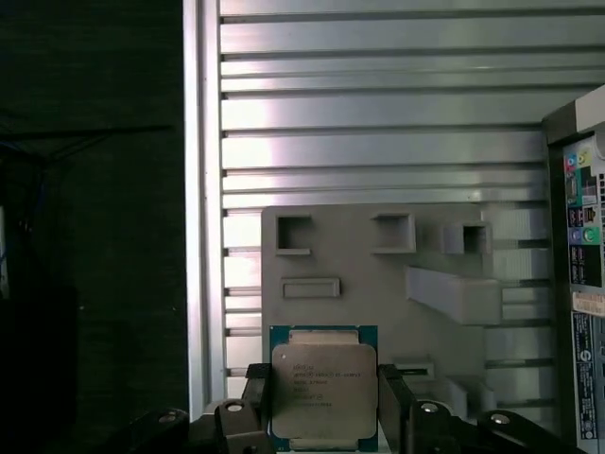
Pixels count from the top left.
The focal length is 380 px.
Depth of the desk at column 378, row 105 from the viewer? ~381 mm.
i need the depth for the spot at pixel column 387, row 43 ~384 mm.
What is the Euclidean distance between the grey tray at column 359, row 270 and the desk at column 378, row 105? ~168 mm.
